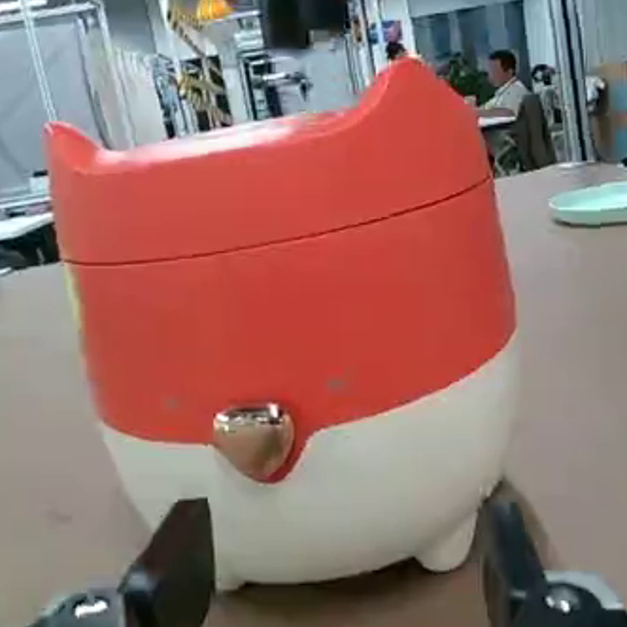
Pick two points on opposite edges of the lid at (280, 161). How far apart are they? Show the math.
Real size ≈ 14.5 cm
Endpoints: (53, 202), (477, 126)
Apparent size = √((477 − 53)² + (202 − 126)²) = 431 px
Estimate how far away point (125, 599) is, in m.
0.11
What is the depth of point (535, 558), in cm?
11.9
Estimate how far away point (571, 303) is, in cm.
58.8
